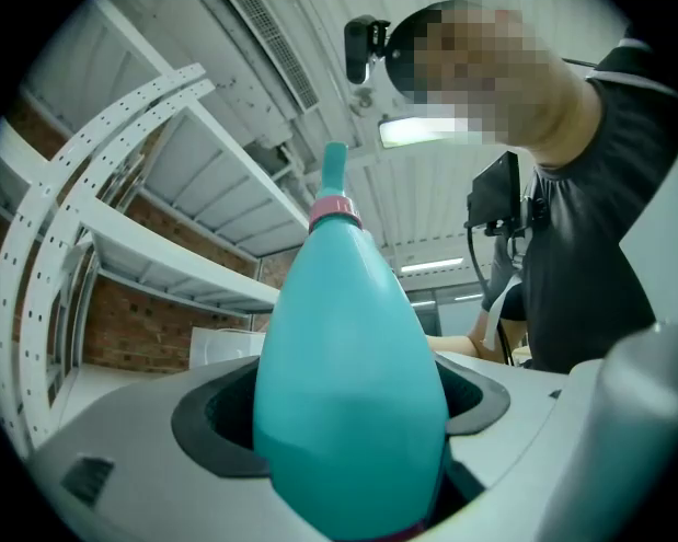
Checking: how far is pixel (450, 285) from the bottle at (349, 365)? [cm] Roughly 480.2 cm in a straight line.
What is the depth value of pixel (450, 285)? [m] About 3.850 m from the camera.
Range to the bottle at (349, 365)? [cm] Maybe 6.0 cm.
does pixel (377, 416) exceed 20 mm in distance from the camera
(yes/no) Yes
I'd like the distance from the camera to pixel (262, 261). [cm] Looks like 129.7 cm.
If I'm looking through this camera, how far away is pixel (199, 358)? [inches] 20.4 in.
